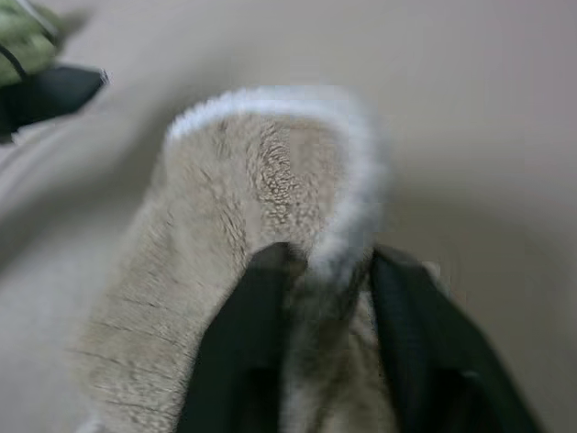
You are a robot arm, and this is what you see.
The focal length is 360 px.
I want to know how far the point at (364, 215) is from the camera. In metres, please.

Approximately 0.089 metres

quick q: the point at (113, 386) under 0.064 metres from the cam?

No

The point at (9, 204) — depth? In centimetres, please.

Approximately 26.5 centimetres

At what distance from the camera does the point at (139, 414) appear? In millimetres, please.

Approximately 100 millimetres

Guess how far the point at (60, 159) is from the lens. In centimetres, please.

Approximately 27.6 centimetres

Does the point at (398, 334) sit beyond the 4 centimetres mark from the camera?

Yes

